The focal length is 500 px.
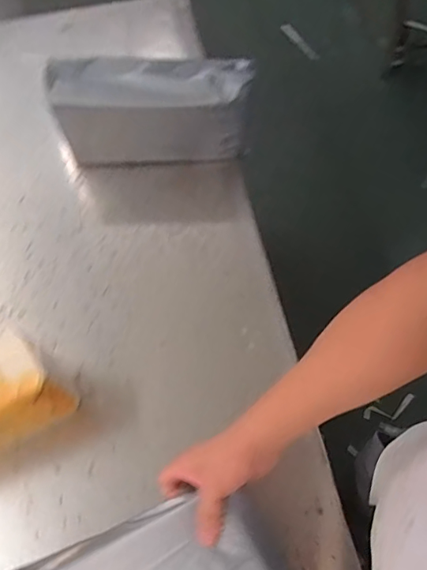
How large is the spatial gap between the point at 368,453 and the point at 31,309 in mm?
548

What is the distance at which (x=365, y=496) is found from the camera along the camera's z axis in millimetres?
621

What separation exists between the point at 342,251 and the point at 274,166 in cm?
37.6

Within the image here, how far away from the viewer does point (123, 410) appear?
74.1cm

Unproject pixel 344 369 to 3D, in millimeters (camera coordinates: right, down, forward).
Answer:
(130, 84, 485)

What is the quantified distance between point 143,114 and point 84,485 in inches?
22.11

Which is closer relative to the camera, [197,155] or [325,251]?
[197,155]

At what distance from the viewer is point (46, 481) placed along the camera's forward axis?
683 millimetres

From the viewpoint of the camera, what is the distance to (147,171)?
894 mm

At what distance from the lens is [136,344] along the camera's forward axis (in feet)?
2.536

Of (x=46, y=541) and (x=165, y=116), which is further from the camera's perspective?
(x=165, y=116)

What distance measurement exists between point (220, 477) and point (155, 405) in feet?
0.819

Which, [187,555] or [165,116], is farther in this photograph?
[165,116]

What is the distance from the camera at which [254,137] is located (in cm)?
171.7

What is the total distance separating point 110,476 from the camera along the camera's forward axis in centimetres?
68.2

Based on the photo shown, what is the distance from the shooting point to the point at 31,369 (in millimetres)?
628

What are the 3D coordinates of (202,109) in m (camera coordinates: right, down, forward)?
(-0.013, -0.260, 0.812)

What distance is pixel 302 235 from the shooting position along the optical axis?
1.783 m

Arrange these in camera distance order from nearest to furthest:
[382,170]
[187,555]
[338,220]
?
[187,555], [338,220], [382,170]

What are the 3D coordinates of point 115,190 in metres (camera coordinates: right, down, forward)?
(-0.160, -0.152, 0.896)

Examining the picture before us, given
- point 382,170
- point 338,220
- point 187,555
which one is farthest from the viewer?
point 382,170

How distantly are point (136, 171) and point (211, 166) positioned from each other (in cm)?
12.7

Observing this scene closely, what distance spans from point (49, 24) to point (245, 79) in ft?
1.582
